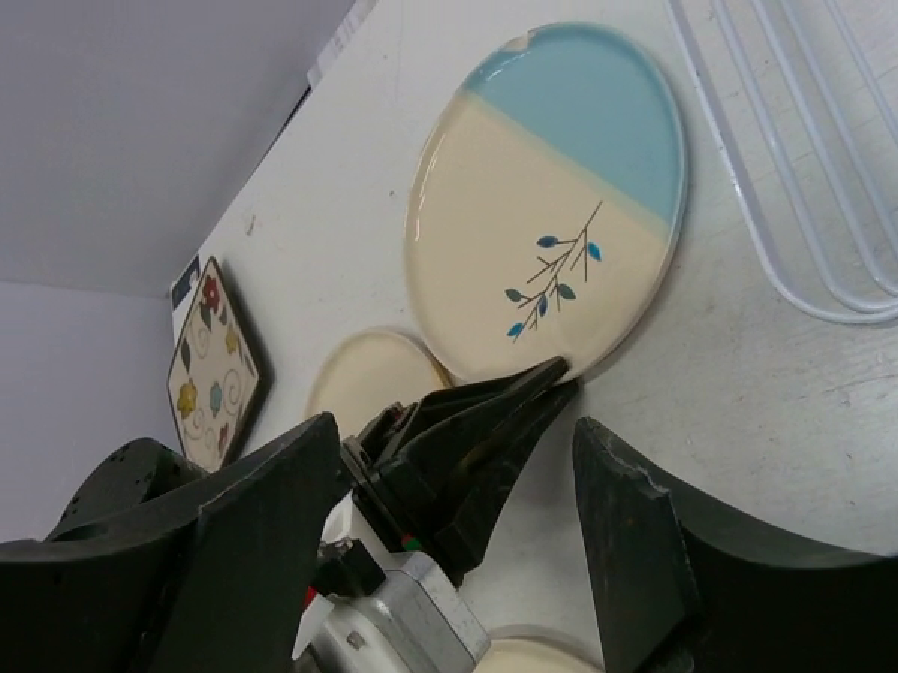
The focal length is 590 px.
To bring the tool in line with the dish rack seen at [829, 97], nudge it right.
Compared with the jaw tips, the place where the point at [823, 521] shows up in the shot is lower.
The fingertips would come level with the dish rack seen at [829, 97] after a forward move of 151 mm.
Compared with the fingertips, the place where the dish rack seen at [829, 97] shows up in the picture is higher.
